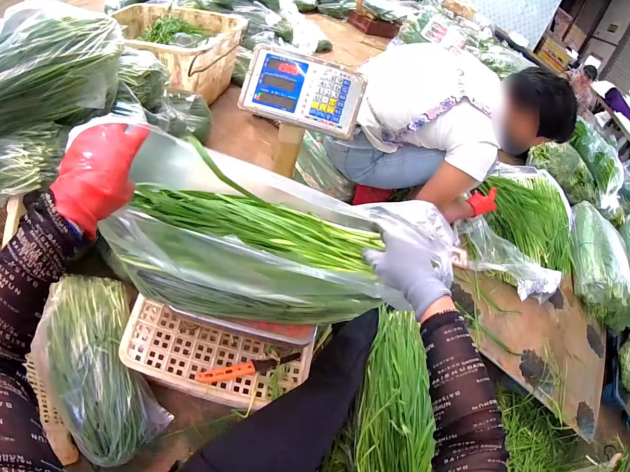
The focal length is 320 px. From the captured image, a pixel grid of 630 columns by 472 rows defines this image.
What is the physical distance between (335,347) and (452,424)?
0.43 meters

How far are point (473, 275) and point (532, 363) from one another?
39.3 centimetres

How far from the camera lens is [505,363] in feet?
2.64

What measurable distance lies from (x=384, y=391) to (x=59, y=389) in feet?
2.32

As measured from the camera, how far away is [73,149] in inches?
10.02

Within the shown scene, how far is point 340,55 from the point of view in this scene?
5.815 ft

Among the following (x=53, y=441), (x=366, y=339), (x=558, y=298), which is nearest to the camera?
(x=53, y=441)

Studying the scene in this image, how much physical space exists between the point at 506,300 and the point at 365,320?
0.55 meters

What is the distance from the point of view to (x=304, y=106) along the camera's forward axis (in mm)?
597

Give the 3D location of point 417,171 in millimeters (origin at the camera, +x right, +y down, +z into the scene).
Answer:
(289, -178, 850)

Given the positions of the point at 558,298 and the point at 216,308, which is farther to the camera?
the point at 558,298

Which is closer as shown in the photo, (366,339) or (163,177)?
(366,339)

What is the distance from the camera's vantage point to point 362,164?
877 mm

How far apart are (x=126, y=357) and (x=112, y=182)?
431 mm

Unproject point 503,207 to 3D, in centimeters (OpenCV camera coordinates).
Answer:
(63.3, -9.3, 93.0)

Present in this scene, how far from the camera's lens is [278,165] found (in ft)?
2.47

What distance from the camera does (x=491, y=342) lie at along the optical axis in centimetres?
82.0

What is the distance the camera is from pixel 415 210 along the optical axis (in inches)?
15.34

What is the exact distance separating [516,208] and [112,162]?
1089 millimetres

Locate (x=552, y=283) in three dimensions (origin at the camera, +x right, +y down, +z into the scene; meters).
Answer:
(0.879, 0.172, 0.922)

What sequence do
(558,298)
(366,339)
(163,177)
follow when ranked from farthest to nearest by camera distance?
(558,298)
(163,177)
(366,339)

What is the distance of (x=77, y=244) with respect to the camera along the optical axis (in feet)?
0.75
